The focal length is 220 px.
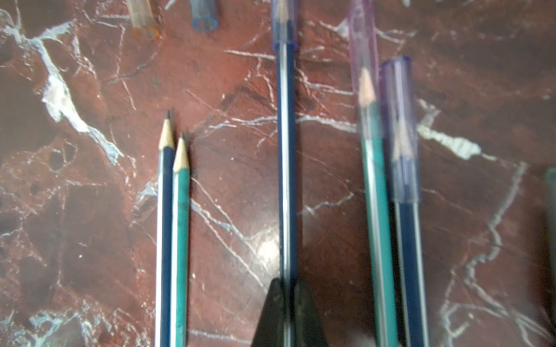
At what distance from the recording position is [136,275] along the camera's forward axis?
0.128 m

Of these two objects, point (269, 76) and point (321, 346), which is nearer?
point (321, 346)

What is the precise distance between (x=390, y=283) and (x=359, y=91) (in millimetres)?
67

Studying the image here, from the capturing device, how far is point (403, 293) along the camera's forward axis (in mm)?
83

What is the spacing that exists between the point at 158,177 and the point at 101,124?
5.0 cm

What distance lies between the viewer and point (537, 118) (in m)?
0.069

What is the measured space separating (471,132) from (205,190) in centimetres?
11.0

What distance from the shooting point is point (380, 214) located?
0.268 ft

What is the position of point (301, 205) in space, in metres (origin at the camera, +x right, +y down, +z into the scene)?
(0.010, 0.012, 0.096)

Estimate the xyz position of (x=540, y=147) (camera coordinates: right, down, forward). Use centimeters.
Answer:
(8.6, -0.8, 7.0)

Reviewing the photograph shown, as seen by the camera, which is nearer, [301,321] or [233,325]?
[301,321]

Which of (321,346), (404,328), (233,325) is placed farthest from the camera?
(233,325)

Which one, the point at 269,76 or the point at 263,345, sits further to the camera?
the point at 269,76

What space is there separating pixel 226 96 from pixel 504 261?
122 mm

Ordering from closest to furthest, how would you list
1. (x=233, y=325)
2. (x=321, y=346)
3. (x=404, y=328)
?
(x=321, y=346) → (x=404, y=328) → (x=233, y=325)

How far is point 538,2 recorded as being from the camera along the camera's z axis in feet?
0.216

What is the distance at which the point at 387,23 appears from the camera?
79 millimetres

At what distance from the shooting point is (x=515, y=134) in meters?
0.071

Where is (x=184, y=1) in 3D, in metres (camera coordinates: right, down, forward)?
(-0.043, -0.075, 0.103)

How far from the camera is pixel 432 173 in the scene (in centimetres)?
8.0

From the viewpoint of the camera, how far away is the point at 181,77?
107 mm

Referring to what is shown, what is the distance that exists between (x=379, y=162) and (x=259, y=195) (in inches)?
2.03

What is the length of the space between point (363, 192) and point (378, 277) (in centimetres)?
3.0
